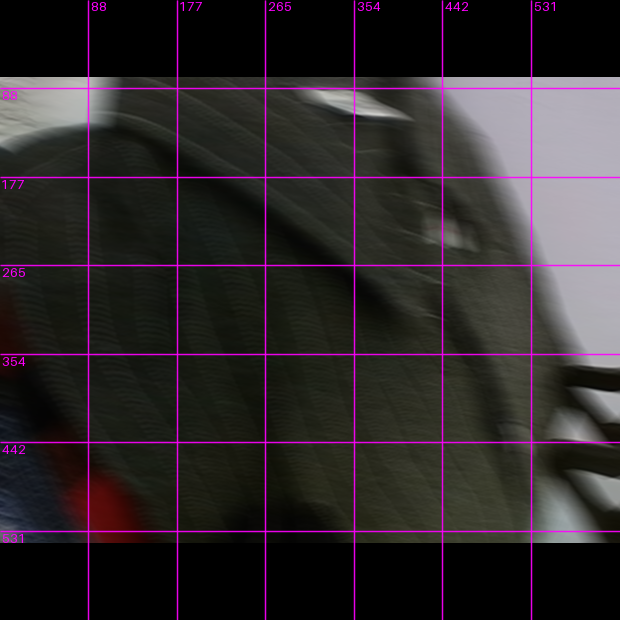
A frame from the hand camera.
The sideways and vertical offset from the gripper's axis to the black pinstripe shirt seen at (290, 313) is 0 millimetres right and 49 millimetres up.
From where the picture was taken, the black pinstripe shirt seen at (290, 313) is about 87 millimetres away.
